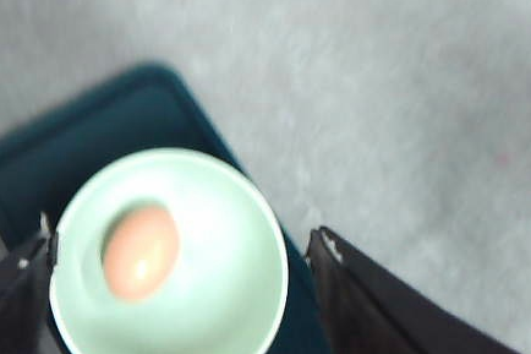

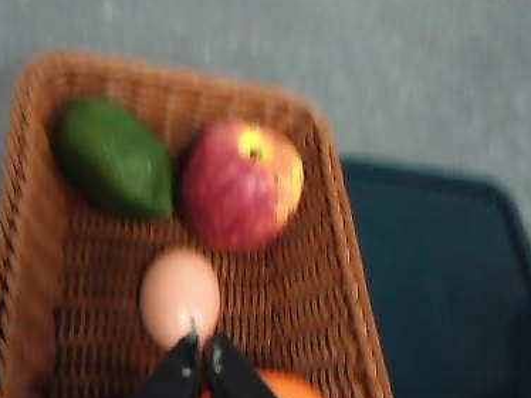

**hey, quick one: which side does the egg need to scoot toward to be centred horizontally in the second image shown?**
right

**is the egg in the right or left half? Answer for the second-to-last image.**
left

